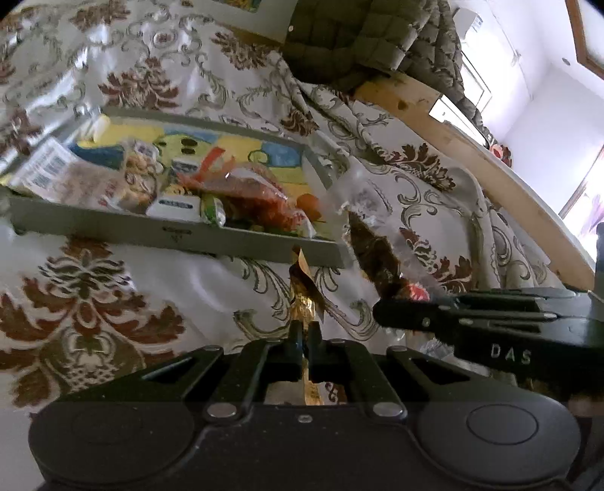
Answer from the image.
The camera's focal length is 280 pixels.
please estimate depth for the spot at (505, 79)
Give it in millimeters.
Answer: 1471 mm from the camera.
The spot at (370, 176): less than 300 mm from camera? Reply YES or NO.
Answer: NO
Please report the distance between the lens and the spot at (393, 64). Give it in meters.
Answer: I'd say 0.561 m.
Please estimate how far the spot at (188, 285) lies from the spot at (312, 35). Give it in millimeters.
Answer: Around 839 mm, point to point.
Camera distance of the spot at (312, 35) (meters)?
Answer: Looks like 0.653 m.
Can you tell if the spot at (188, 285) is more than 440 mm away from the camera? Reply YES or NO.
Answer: NO
